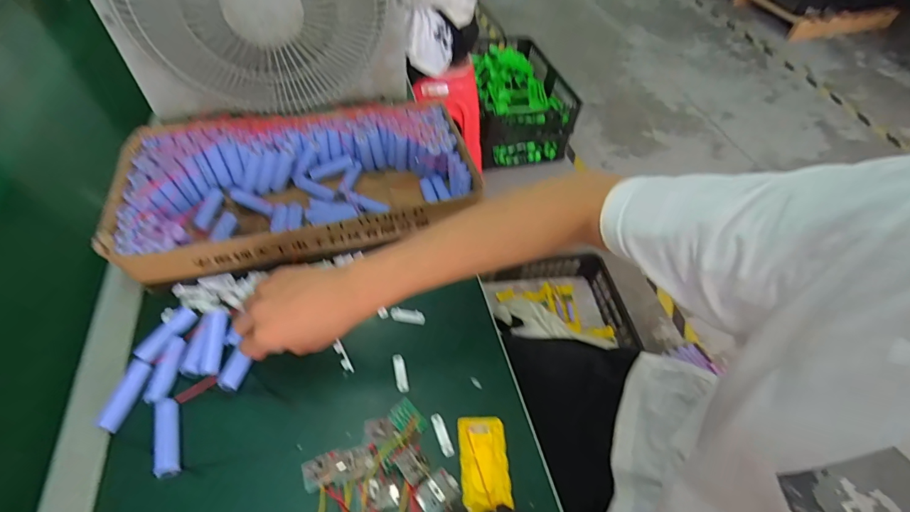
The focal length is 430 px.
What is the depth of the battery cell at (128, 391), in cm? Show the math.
Edges: (144, 361), (104, 430)
Actual size ~ 7.9 cm
Size in pixels = sqrt((144 - 104)**2 + (430 - 361)**2) = 80 px
Depth = focal length * actual size / size in pixels = 430 * 7.9 / 80 = 42.5 cm
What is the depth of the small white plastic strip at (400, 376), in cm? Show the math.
Edges: (397, 354), (403, 393)
Actual size ~ 4.4 cm
Size in pixels = sqrt((403 - 397)**2 + (393 - 354)**2) = 39 px
Depth = focal length * actual size / size in pixels = 430 * 4.4 / 39 = 48.5 cm
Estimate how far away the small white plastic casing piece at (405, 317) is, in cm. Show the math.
Edges: (389, 313), (425, 319)
Actual size ~ 4.4 cm
Size in pixels = sqrt((425 - 389)**2 + (319 - 313)**2) = 36 px
Depth = focal length * actual size / size in pixels = 430 * 4.4 / 36 = 52.6 cm
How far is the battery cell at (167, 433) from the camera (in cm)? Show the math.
Edges: (167, 397), (167, 477)
Actual size ~ 7.5 cm
Size in pixels = 477 - 397 = 80 px
Depth = focal length * actual size / size in pixels = 430 * 7.5 / 80 = 40.3 cm
